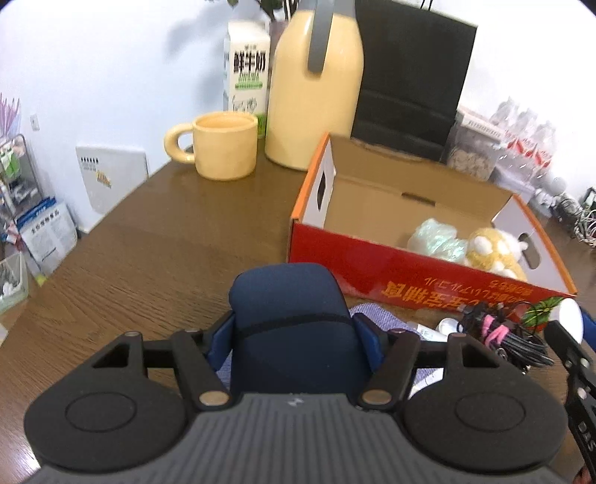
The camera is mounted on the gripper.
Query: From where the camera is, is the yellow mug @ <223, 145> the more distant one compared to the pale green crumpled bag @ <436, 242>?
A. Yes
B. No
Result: A.
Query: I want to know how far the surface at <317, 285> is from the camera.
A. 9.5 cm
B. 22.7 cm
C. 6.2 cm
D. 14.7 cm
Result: D.
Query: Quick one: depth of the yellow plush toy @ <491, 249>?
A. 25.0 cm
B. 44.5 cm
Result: A.
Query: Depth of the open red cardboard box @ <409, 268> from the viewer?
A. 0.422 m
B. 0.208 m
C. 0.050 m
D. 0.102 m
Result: B.
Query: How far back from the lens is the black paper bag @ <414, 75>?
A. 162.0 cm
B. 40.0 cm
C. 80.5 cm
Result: B.
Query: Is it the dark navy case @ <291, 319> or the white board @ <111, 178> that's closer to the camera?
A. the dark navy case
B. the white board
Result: A.
